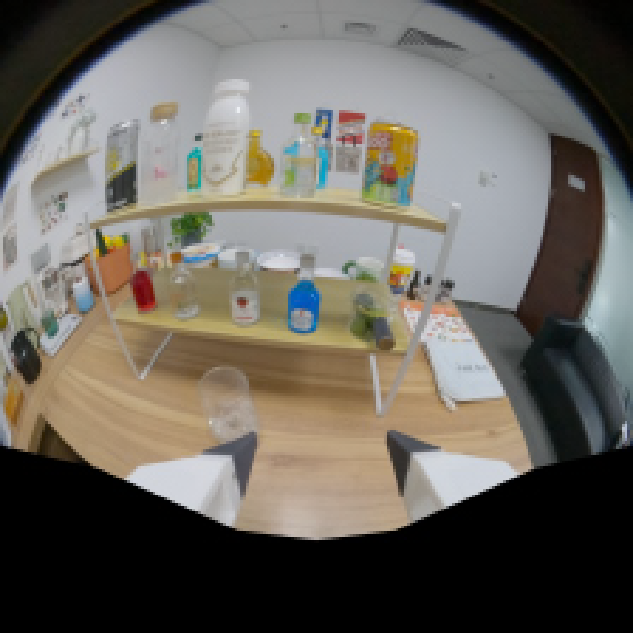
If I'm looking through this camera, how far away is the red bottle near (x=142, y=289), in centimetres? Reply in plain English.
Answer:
The camera is 31 cm from the red bottle near (x=142, y=289).
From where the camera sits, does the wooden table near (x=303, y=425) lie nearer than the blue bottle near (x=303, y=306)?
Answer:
no
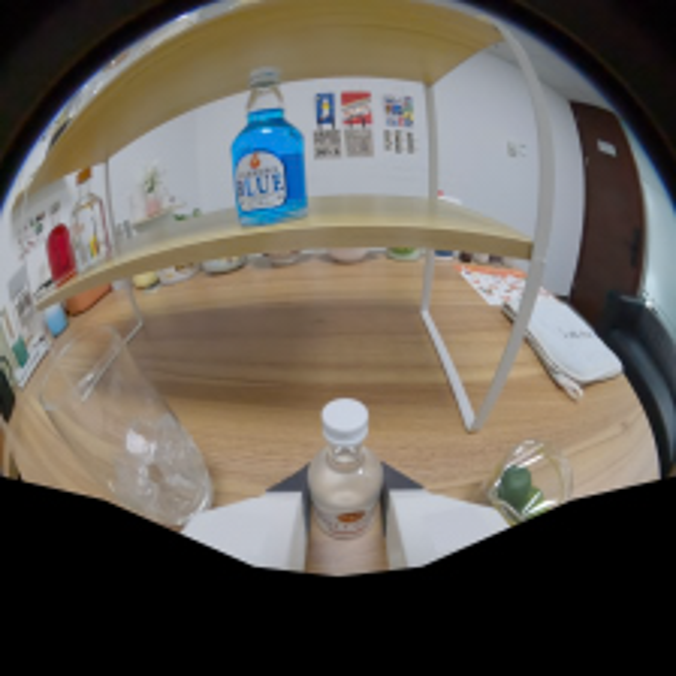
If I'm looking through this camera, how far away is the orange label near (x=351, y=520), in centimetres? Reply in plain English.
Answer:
The camera is 11 cm from the orange label near (x=351, y=520).
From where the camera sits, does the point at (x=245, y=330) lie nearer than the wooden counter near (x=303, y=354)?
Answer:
no
